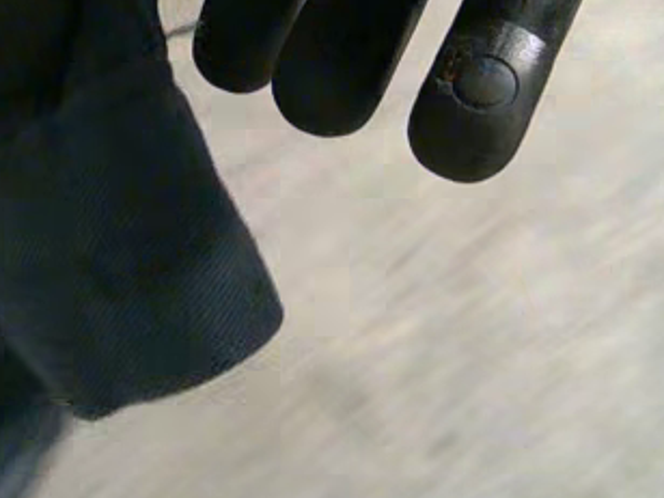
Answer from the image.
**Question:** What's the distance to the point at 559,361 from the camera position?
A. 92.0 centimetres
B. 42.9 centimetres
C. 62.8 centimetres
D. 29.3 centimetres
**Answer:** C

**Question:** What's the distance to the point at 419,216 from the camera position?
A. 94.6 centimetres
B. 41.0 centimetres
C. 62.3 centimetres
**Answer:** C

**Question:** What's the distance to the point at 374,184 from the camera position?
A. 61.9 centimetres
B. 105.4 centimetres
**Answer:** A

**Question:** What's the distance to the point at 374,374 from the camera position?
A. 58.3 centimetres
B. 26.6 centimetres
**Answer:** A

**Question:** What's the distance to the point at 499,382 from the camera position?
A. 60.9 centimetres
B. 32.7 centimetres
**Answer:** A

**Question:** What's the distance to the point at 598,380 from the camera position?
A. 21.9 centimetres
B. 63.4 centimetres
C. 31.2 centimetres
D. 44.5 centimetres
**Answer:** B

